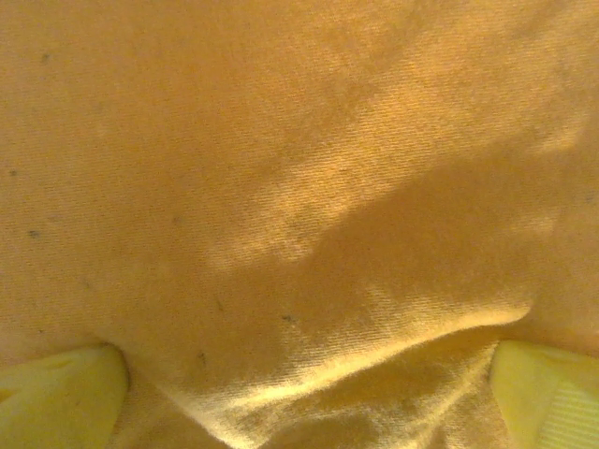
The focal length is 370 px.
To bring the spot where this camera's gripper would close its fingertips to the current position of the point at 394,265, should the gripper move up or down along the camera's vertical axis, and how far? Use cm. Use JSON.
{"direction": "up", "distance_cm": 2.5}

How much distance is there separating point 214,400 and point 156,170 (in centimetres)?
6.0

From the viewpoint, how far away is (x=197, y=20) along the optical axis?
3.03 inches

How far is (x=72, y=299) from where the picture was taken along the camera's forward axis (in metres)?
0.089

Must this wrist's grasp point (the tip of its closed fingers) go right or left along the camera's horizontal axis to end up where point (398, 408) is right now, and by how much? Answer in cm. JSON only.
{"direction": "right", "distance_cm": 2.4}

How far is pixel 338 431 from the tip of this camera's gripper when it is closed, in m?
0.021

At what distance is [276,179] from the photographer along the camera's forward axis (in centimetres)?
8.3

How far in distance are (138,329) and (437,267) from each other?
0.074 meters

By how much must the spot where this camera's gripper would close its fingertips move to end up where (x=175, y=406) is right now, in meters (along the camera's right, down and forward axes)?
(-0.034, 0.013, 0.001)

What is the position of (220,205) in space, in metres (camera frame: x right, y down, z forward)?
(-0.018, -0.004, 0.084)

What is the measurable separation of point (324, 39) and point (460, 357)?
3.20 inches

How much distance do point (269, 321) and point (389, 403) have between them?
0.125 feet

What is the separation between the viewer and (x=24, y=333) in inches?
3.58

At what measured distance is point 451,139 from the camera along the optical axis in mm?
81

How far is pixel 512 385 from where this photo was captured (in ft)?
0.277

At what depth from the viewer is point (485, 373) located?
0.092 metres

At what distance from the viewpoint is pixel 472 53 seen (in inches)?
3.07

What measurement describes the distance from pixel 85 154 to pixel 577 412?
0.111 m

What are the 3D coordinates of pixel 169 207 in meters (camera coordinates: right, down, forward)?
(-0.030, -0.004, 0.084)

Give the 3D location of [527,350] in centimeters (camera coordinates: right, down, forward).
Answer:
(5.1, 2.8, 8.2)

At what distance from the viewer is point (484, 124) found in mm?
81

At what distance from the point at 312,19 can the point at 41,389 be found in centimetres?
9.1
